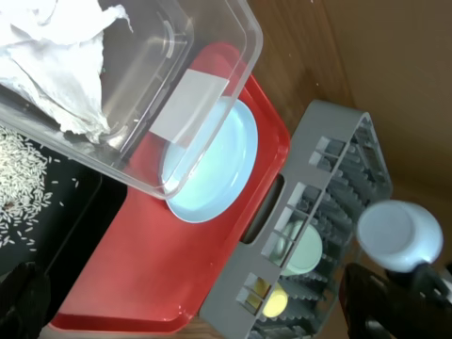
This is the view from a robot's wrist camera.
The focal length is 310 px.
**Question:** how far do the fingers have to go forward to get to the red tray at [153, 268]
[millimetres] Tell me briefly.
**Answer:** Approximately 268mm.

**Question:** How far in front of the end effector tip, along its axis, is the plate at [214, 186], in millimetres? Tell me briefly.
**Answer:** About 345mm.

**Question:** Checking alignment with the plate at [214, 186]: does the arm go left or right? Tell me briefly.
**Answer:** My answer: right.

